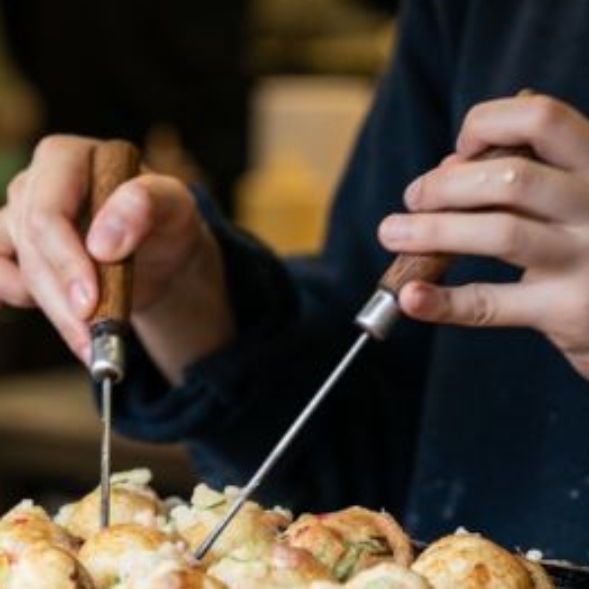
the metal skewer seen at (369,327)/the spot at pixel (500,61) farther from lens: The spot at pixel (500,61).
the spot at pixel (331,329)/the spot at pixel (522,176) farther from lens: The spot at pixel (331,329).
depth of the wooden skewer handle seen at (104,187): 110.3 cm.
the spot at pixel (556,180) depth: 101.0 cm.
